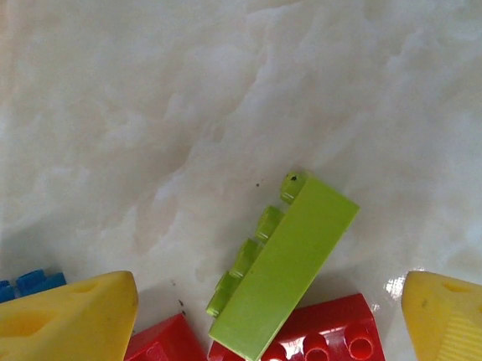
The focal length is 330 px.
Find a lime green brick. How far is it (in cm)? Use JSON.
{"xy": [285, 270], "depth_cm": 10.7}
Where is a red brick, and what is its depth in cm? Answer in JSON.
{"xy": [335, 340], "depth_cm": 11.9}
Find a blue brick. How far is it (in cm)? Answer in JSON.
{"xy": [29, 281], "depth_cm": 13.0}
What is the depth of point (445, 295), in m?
0.07
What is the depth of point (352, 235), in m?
0.14
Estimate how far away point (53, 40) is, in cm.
13.6
